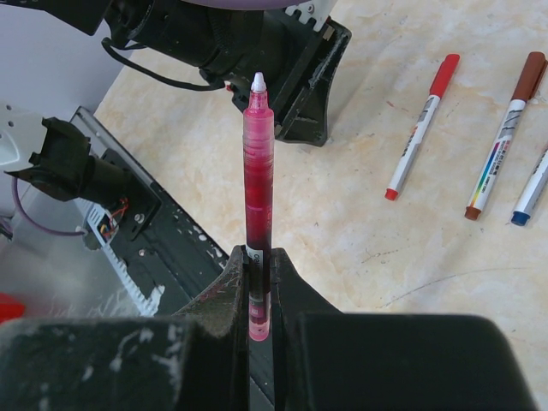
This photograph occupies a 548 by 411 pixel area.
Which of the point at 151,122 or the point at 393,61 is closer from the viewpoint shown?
the point at 393,61

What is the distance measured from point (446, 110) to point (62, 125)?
0.429 m

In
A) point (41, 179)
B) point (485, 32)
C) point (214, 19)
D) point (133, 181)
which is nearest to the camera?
point (214, 19)

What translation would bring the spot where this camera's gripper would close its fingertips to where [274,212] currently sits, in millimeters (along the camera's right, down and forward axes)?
(4, -15, 209)

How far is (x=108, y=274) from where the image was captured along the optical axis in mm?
471

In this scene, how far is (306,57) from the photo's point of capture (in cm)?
24.6

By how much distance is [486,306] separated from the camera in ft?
0.774

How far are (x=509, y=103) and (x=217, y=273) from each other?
1.033 ft

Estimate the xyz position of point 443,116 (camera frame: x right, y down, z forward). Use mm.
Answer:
(149, -80, 292)

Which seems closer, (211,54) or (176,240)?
(211,54)

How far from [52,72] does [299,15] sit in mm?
604

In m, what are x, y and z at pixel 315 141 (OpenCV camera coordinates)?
(0.042, -0.067, 0.336)

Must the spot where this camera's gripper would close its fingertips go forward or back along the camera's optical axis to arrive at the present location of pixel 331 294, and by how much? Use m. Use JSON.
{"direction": "forward", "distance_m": 0.150}

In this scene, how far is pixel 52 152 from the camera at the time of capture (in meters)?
0.397

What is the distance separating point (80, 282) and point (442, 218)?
0.498 m

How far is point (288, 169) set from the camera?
0.365 m

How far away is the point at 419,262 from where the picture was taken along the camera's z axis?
10.56 inches

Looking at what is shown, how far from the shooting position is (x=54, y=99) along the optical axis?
2.181 feet

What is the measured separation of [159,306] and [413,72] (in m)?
0.374

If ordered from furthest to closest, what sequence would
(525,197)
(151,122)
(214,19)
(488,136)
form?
(151,122) > (488,136) > (525,197) > (214,19)

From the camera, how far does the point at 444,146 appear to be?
284 mm

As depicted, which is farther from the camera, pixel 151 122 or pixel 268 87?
pixel 151 122

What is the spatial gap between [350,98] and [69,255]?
0.494 meters

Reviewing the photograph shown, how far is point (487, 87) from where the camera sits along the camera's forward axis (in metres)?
0.280

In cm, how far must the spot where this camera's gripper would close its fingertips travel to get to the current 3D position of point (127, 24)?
16.4

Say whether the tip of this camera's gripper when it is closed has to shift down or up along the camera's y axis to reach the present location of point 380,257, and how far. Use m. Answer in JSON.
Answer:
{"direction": "down", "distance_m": 0.022}

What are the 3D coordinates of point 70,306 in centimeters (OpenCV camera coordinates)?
(-30.3, 14.7, 49.5)
